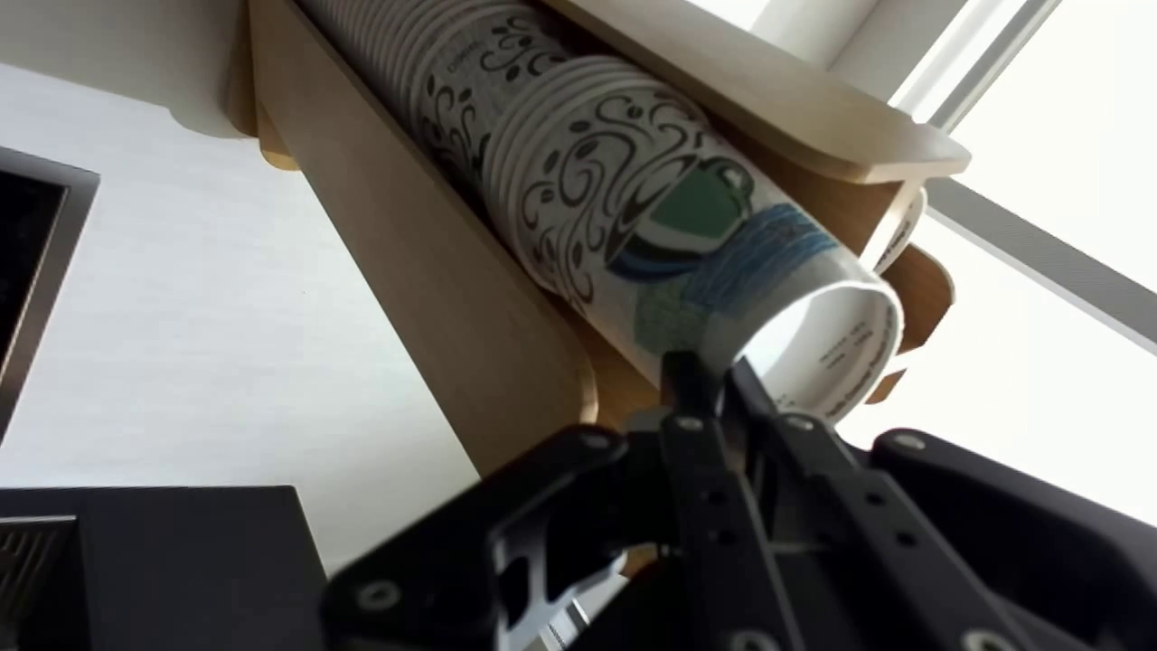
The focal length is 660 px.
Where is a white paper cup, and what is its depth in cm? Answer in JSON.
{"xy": [681, 251], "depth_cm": 18.1}
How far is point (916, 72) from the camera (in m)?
0.858
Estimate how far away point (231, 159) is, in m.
0.541
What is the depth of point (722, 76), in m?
0.220
